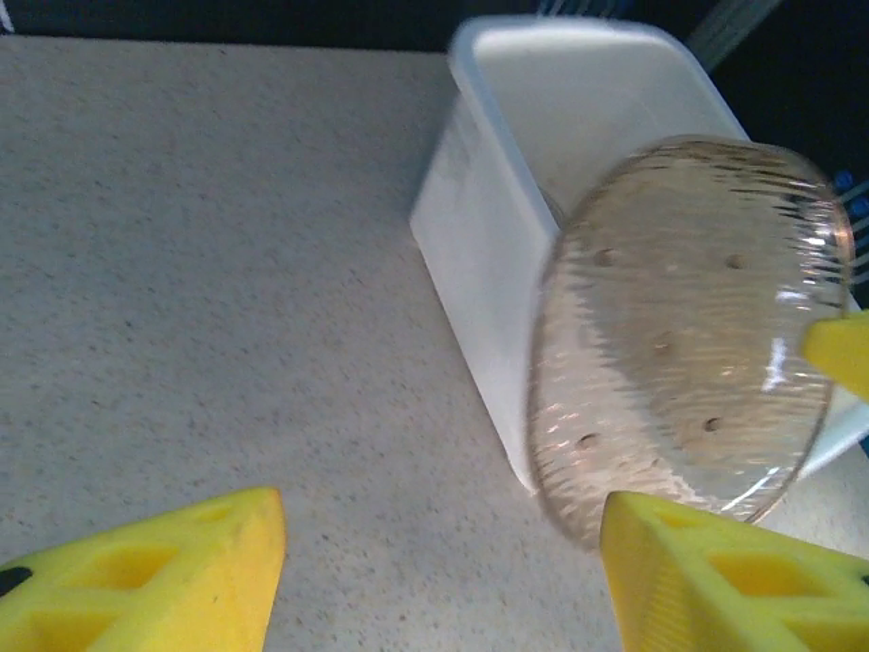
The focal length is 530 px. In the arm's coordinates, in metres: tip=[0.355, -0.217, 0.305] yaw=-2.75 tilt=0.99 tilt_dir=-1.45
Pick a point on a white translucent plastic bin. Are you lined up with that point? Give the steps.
White translucent plastic bin: pixel (562, 95)
Where the gripper would land if lowered straight down: (273, 566)
Offset right in the image ~ 0.166 m
Offset up in the image ~ 0.350 m
Image right, in the arm's axes = (cos(yaw), sin(yaw)) = (cos(-2.75), sin(-2.75)) = (-0.924, -0.382)
Image up, in the arm's axes = (-sin(yaw), cos(yaw)) = (0.382, -0.924)
Move = offset right * image right + offset up * image up = 0.166 * (-0.924, -0.382) + 0.350 * (0.382, -0.924) = (-0.020, -0.387) m
New position = tip + move = (0.355, -0.217) + (-0.020, -0.387) = (0.335, -0.604) m
Distance to move = sqrt((-0.020)**2 + (-0.387)**2) = 0.388 m
Lined up (within 0.02 m)? 0.388 >= 0.02, so no
